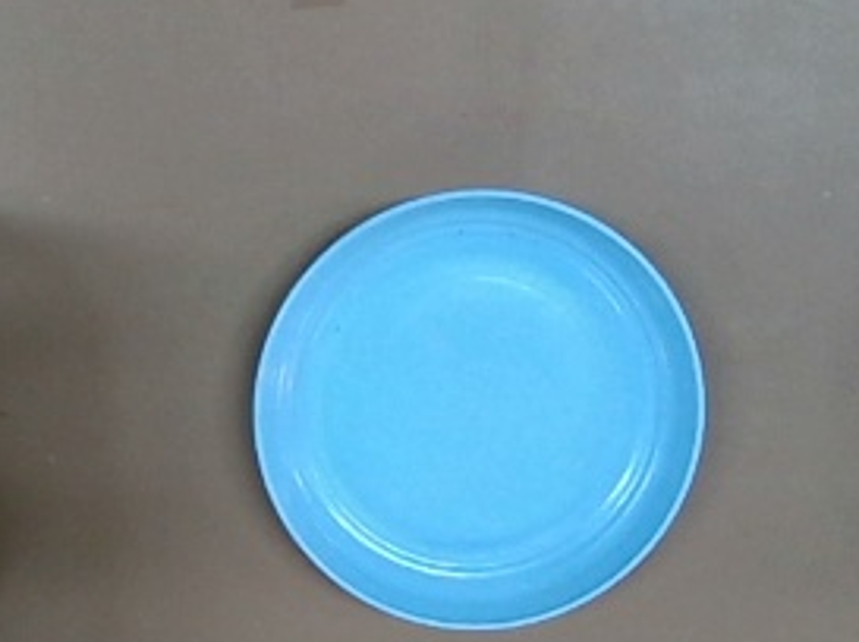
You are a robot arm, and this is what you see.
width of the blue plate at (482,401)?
0.20 m
